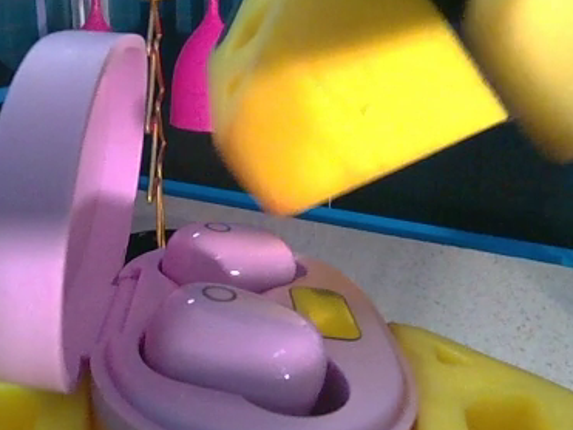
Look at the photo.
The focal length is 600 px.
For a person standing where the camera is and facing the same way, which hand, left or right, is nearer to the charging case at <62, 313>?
Left

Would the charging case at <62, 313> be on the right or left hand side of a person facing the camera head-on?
Right

